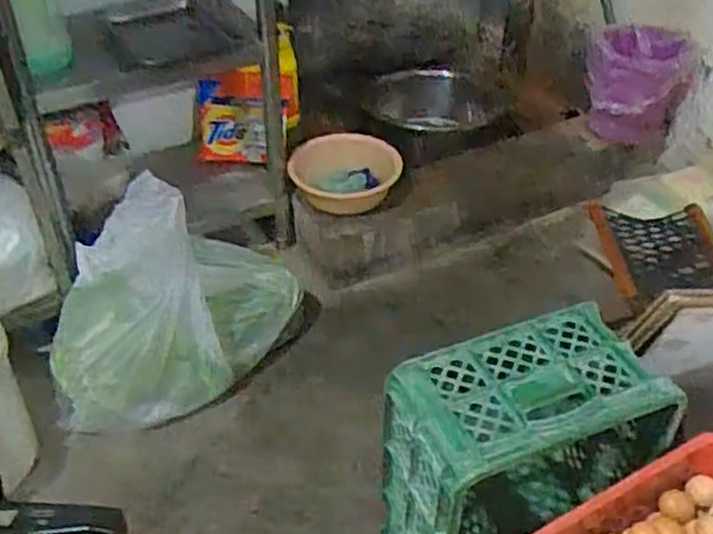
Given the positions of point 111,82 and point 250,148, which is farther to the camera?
point 250,148

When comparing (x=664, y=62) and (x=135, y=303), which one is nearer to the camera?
(x=135, y=303)

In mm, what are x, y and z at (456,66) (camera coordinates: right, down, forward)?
(304, -610, 2308)

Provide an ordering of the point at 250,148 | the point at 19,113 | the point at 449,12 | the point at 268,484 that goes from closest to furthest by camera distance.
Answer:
the point at 19,113 < the point at 268,484 < the point at 250,148 < the point at 449,12

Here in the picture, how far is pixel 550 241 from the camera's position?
202.1 cm

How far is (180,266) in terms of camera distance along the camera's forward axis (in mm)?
1469

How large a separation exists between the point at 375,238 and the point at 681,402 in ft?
3.701

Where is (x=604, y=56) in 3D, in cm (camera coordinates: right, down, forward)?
(71.0, -60.4, 218.0)

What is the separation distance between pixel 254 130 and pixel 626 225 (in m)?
0.960

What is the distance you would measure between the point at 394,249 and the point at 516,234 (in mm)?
345

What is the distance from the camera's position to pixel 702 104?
2.267m

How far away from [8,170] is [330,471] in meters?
0.928

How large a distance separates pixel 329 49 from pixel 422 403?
148.3cm

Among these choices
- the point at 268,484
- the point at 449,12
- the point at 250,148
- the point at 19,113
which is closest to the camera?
the point at 19,113

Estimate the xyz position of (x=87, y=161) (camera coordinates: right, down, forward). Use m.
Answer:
(-0.677, -0.267, 1.918)

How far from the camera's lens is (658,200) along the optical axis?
2086mm

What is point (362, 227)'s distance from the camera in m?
1.982

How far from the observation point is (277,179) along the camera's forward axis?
196.3 centimetres

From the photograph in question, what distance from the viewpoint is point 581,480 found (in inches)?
46.27

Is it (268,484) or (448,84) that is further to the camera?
(448,84)

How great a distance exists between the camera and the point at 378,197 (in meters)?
1.922

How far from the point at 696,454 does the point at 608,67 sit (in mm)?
1513

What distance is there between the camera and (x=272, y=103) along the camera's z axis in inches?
75.49
